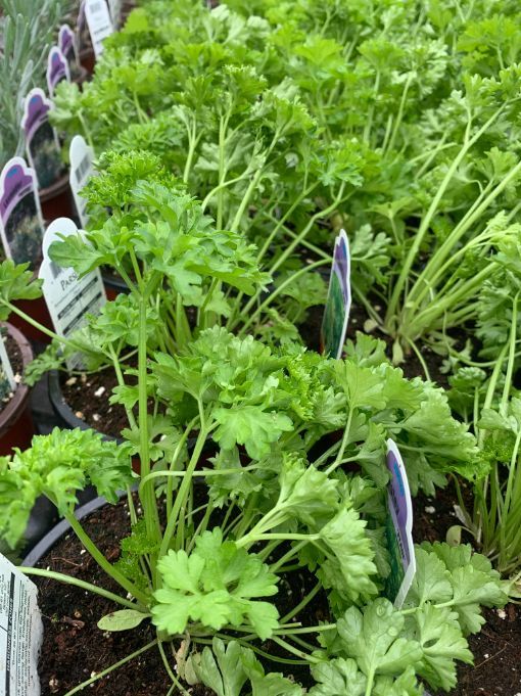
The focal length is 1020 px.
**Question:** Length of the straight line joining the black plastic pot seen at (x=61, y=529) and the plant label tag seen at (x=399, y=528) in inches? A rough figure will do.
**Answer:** ~7 in.

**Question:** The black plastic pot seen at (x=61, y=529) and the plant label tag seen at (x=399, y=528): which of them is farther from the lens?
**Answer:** The black plastic pot.

